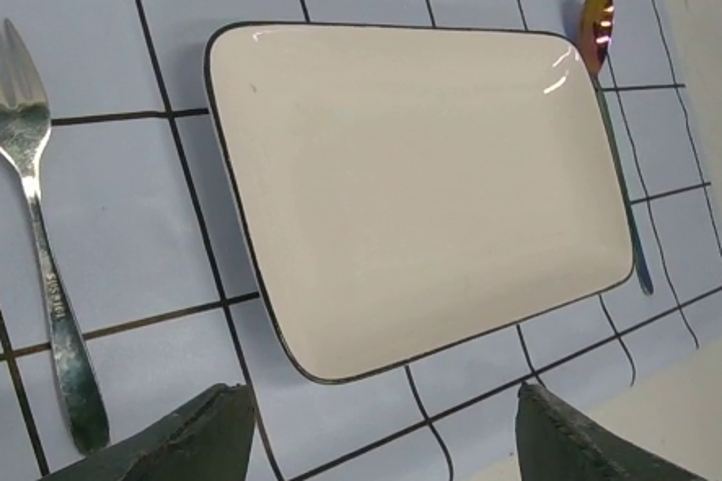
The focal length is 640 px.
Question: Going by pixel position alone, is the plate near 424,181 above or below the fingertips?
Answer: above

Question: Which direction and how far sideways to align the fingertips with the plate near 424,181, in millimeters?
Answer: right 20 millimeters

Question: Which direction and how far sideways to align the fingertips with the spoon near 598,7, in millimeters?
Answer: right 139 millimeters

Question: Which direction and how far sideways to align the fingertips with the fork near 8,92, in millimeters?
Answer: left 136 millimeters

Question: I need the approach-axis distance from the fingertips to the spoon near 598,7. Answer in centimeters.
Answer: 34.7 centimeters

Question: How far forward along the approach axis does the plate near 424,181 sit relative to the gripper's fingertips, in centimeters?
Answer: 18.7 centimeters

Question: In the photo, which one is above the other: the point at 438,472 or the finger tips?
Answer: the finger tips

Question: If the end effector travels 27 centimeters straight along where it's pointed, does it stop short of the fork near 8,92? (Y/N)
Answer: N

